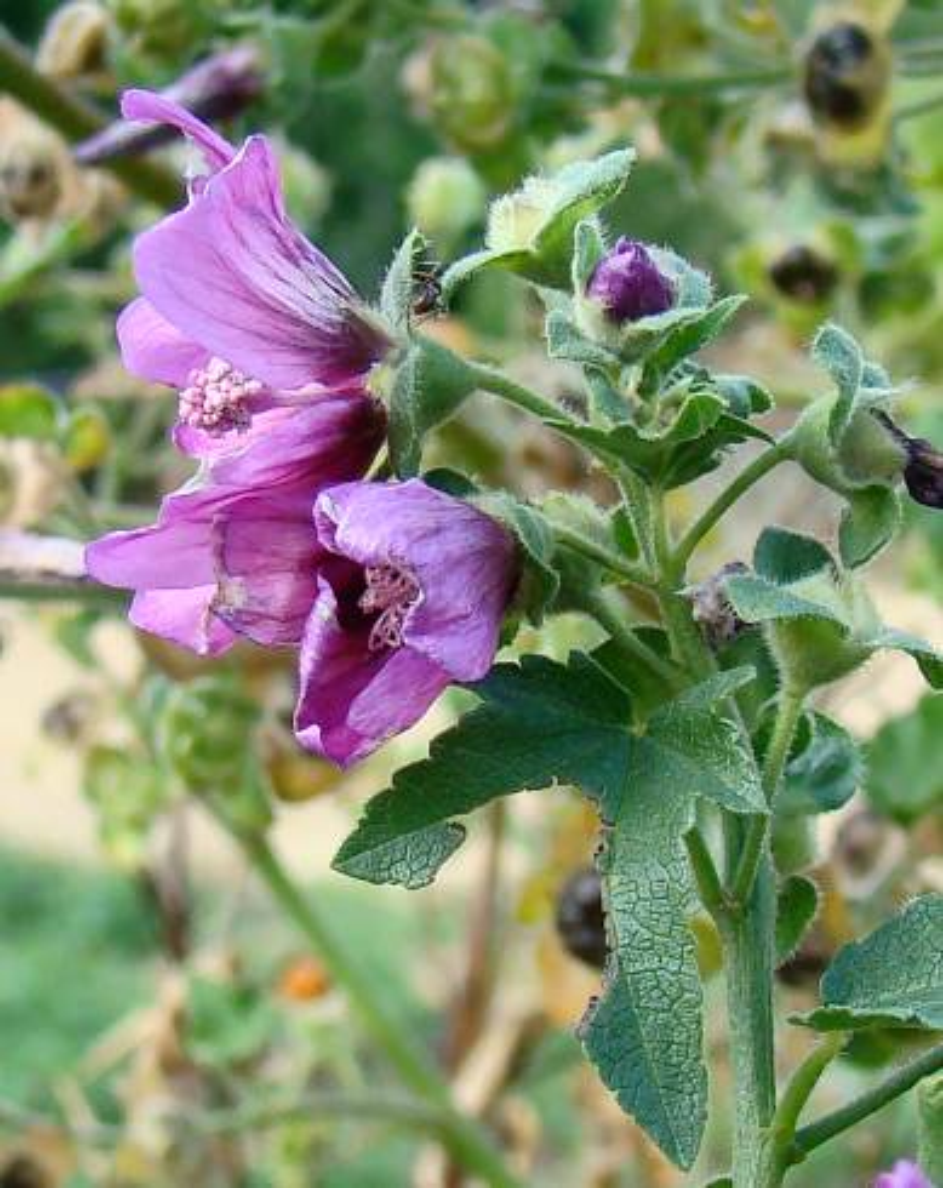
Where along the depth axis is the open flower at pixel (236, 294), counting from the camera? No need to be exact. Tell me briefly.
Somewhere near 41 centimeters.

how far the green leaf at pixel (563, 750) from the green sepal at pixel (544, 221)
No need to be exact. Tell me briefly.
About 6 centimeters apart.

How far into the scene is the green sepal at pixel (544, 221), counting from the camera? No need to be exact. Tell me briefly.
Depth: 42 centimeters.

